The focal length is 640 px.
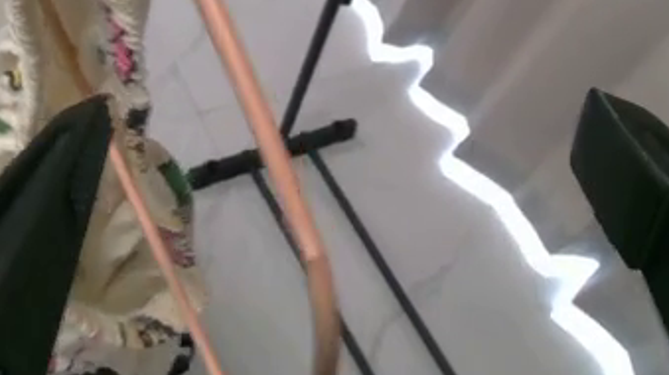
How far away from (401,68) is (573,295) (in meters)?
0.641

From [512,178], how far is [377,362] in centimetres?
52.1

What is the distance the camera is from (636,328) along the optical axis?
128.9 centimetres

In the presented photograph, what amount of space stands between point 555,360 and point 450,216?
1.121 ft

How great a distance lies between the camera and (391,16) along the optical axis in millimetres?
1556

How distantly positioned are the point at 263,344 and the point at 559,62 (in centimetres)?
76.9

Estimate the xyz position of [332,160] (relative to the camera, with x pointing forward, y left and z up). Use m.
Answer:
(1.388, 0.010, 0.060)

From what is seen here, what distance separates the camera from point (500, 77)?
55.33 inches

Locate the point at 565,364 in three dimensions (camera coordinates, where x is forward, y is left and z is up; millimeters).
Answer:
(1294, -441, -338)

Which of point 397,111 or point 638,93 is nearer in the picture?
point 638,93

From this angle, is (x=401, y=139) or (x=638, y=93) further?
(x=401, y=139)

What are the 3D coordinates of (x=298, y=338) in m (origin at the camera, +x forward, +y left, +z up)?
(1.170, 0.069, -0.268)

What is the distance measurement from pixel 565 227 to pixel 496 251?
0.148m

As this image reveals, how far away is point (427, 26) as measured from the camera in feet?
5.060

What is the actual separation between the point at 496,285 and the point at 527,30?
52.5 cm

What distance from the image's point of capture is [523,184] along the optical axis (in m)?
1.427

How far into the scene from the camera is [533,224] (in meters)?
1.427

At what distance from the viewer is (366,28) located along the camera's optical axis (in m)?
1.605

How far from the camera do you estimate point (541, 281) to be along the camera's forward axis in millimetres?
1373

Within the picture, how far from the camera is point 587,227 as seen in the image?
131.0cm
